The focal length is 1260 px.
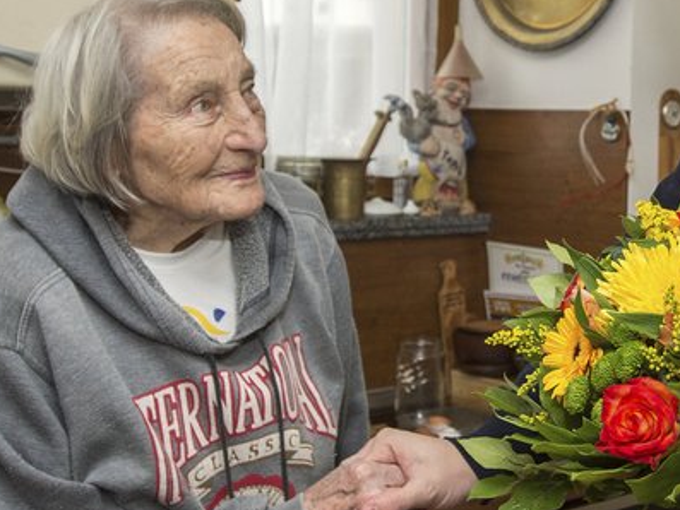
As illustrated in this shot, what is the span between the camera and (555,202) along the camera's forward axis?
276 centimetres

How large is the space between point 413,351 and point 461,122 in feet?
1.84

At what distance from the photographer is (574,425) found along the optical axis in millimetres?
1007

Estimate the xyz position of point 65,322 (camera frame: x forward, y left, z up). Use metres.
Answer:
(1.49, 0.30, -0.07)

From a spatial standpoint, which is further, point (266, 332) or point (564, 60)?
point (564, 60)

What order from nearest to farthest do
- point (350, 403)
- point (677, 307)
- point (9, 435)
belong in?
point (677, 307), point (9, 435), point (350, 403)

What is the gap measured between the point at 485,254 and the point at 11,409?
162cm

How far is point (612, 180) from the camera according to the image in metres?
2.65

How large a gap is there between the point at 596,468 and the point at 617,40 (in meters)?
1.82

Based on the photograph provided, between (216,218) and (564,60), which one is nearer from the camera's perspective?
(216,218)

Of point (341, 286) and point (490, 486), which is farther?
point (341, 286)

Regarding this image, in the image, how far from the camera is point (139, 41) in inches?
62.1

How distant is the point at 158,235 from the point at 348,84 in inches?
51.8

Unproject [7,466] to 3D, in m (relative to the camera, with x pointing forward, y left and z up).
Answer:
(1.44, 0.35, -0.22)

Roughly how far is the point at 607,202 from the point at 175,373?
4.51 ft

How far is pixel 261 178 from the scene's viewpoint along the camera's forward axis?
1677 mm

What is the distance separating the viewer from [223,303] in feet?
5.39

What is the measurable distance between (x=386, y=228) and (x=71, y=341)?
1310 mm

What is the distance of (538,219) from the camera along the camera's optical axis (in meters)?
2.82

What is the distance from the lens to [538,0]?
2820 millimetres

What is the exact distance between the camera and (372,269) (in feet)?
8.98

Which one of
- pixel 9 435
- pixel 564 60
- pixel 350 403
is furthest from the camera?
pixel 564 60

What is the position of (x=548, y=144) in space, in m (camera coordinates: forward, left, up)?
(2.78, -0.47, 0.25)
